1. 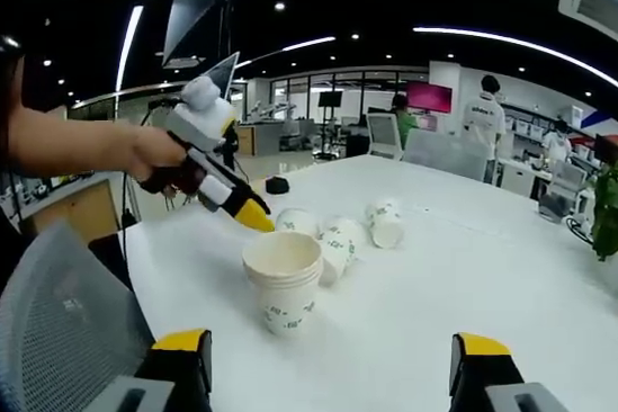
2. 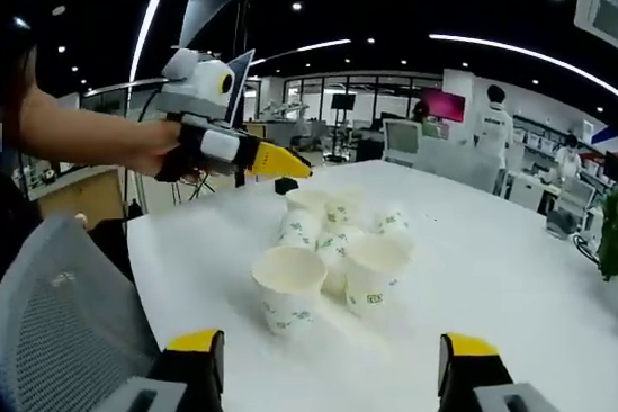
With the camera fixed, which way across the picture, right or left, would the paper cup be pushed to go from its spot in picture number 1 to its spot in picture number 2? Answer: Left
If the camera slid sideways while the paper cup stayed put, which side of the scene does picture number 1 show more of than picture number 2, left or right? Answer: Left
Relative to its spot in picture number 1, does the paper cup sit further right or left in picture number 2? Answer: Left
